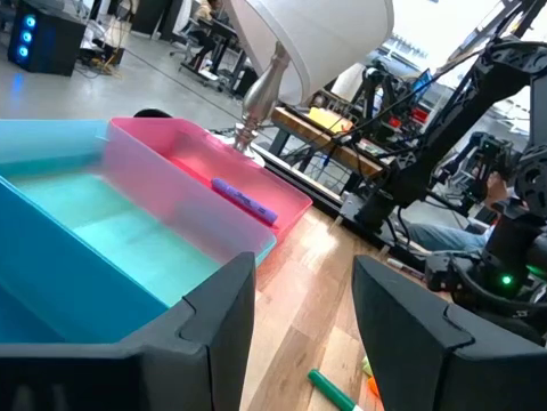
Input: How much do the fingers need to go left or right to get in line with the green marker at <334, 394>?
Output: right by 4.0 centimeters
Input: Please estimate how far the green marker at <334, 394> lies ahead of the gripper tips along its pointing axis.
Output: 15.0 centimeters
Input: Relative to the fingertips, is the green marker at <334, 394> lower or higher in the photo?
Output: lower
